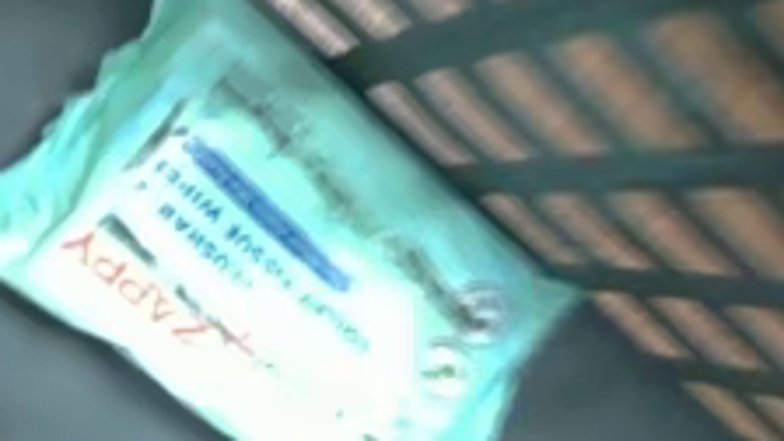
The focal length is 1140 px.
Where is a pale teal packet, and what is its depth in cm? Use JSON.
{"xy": [218, 222], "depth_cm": 22.5}
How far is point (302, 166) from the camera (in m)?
0.231
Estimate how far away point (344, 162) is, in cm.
23.5
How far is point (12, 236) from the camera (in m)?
0.220
